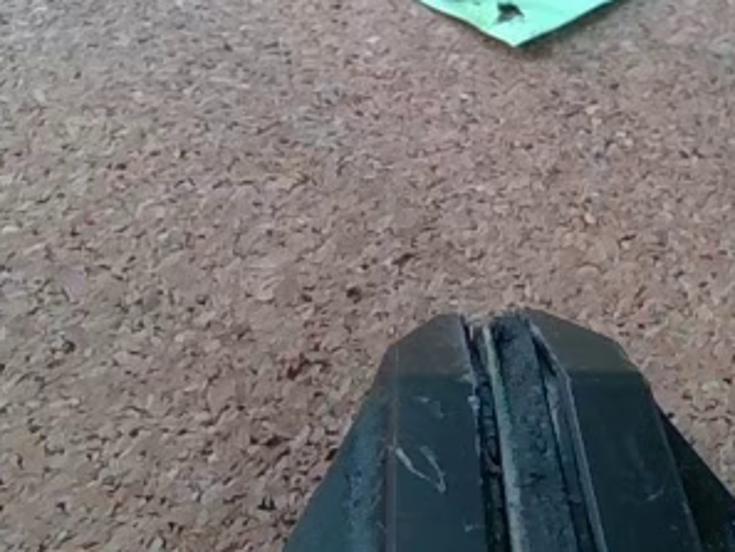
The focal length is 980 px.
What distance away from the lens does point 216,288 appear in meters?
0.121

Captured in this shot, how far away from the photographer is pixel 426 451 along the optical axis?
0.246ft

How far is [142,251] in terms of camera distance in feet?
0.408

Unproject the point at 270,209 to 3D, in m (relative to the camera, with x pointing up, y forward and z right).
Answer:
(0.009, 0.132, -0.013)

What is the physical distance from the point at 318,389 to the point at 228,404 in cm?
1.0

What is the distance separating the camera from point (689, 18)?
0.576 feet

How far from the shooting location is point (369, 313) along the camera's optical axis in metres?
0.121

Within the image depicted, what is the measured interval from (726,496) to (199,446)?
5.7cm

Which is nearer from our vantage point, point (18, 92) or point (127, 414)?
point (127, 414)

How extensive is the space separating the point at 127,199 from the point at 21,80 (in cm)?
3.0

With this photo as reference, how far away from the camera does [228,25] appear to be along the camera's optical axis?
0.159 metres

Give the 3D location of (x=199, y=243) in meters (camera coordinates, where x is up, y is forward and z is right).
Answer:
(0.004, 0.126, -0.022)

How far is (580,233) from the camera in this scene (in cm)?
13.4

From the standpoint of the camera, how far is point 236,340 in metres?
0.116

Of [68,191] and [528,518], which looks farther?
[68,191]

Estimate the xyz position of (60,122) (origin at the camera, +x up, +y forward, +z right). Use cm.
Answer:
(2.2, 13.9, -4.3)

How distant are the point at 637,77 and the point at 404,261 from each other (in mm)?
61

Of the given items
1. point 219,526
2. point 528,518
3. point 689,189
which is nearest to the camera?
point 528,518

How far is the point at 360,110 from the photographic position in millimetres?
148

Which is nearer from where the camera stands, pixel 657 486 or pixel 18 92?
pixel 657 486

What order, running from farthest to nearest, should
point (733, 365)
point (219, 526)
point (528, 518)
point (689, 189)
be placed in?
1. point (689, 189)
2. point (733, 365)
3. point (219, 526)
4. point (528, 518)

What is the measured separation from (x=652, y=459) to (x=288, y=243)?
68 mm
